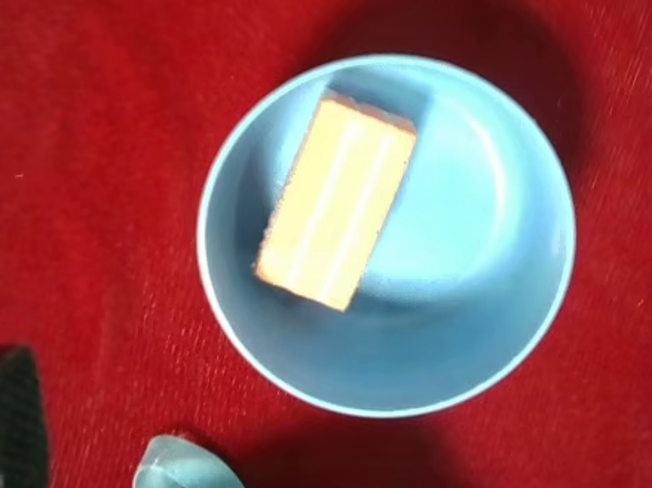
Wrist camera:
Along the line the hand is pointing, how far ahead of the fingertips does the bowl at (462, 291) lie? 18.5 cm
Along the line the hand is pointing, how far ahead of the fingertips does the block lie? 16.7 cm
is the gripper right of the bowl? nope
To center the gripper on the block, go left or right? left
